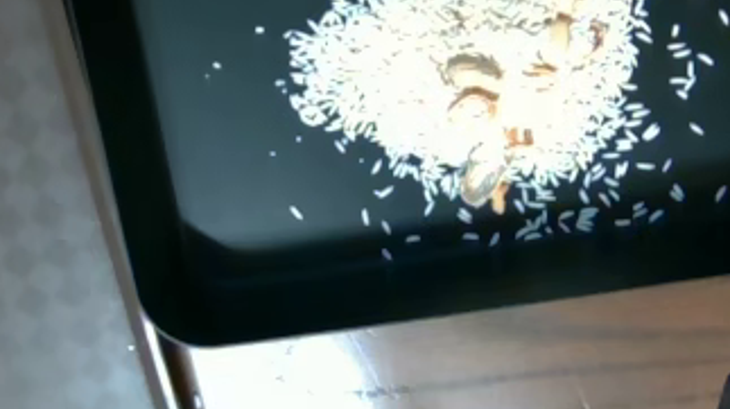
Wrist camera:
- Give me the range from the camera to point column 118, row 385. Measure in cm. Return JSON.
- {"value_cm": 31.5}
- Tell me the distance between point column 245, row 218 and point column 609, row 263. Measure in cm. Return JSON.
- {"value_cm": 14.6}
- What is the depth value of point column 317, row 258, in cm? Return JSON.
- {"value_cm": 30.2}
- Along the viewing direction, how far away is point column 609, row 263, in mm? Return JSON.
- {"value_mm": 295}
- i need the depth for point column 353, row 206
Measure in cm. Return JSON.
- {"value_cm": 29.7}
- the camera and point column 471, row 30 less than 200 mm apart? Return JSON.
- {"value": false}
